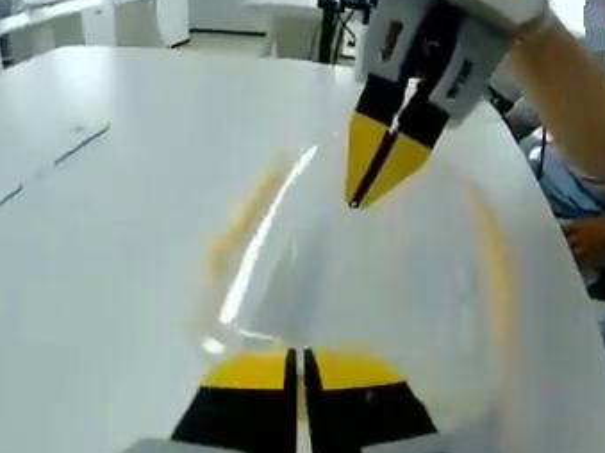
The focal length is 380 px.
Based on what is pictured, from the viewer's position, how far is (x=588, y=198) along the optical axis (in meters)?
0.64

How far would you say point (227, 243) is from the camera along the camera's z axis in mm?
297

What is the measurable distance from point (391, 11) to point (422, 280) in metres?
0.19

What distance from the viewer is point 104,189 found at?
34.0 cm

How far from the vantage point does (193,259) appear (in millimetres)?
278

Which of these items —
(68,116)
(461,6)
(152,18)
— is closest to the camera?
(461,6)

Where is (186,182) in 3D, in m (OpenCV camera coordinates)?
(-0.115, -0.042, 0.361)

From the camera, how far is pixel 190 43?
4356mm

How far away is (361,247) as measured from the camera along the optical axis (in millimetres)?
304

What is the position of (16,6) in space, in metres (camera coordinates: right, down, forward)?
(-3.733, -2.684, 3.206)

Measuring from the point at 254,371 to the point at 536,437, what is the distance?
190mm

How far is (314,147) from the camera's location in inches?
17.29

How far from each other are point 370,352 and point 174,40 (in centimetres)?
497.6

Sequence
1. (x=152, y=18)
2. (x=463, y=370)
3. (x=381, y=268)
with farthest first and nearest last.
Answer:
(x=152, y=18), (x=381, y=268), (x=463, y=370)

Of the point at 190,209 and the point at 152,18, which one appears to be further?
the point at 152,18

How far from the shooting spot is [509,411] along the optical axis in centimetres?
18.6

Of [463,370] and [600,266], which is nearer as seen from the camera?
[463,370]

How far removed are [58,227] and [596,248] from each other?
83.1 centimetres

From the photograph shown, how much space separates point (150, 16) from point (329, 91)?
13.741ft

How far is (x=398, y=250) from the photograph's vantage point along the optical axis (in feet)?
0.99

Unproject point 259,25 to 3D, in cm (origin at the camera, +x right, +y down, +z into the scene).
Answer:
(-58.7, -273.5, 464.8)

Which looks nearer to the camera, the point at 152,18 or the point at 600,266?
the point at 600,266

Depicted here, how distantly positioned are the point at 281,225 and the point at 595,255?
25.11 inches
